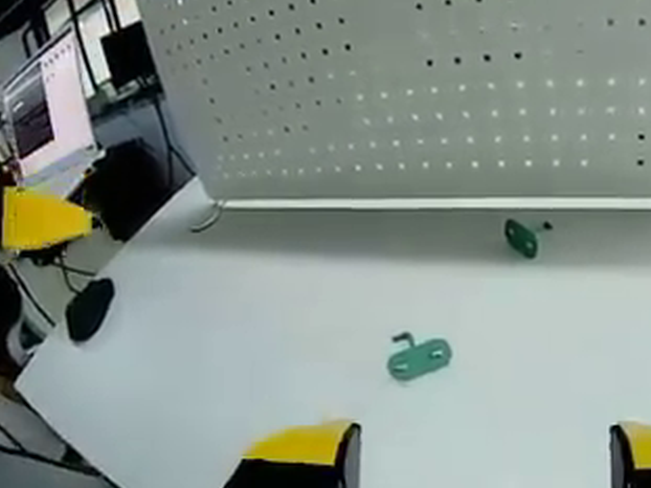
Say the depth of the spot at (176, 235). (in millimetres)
I'd say 619 millimetres.

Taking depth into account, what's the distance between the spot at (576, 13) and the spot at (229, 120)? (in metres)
Close to 0.398 metres.

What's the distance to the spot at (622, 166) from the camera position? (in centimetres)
It's 31.9 centimetres away.

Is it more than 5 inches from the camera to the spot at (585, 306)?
yes

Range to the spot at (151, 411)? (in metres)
I'd estimate 0.361 metres.

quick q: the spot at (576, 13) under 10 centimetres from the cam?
no

